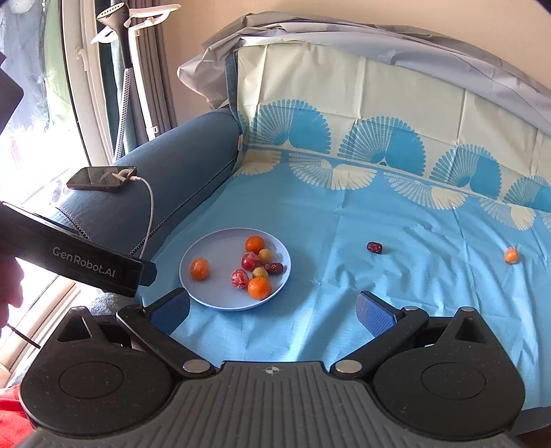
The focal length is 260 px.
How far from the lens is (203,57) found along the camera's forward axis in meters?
0.69

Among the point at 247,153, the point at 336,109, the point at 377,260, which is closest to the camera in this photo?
the point at 377,260

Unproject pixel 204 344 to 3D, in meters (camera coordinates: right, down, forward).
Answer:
(-0.106, 0.173, 0.359)

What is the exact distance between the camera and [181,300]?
0.12 meters

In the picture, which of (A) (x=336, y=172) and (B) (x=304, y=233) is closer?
(B) (x=304, y=233)

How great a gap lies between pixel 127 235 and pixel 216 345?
258 millimetres

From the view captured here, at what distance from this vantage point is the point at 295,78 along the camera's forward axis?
2.262 ft

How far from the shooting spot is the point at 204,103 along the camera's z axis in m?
1.05

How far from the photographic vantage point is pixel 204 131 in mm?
681

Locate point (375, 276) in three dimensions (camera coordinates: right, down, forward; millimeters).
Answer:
(187, 85, 445)

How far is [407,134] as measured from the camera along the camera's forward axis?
0.66m

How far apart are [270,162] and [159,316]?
766 millimetres

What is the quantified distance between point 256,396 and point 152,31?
4.253ft

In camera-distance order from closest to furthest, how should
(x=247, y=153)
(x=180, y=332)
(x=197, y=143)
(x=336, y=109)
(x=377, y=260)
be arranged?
(x=180, y=332) < (x=377, y=260) < (x=197, y=143) < (x=336, y=109) < (x=247, y=153)

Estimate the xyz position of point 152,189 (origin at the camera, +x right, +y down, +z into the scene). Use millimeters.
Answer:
(-251, -86, 487)

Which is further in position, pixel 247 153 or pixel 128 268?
pixel 247 153

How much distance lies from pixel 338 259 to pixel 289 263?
0.10 m

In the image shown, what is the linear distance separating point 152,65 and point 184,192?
0.76 metres

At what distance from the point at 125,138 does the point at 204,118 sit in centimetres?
38.5

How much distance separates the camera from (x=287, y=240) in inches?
21.21

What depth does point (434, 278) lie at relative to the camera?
426 mm

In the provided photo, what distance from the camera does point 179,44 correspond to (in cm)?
88.2

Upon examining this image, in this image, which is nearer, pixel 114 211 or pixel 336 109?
pixel 114 211
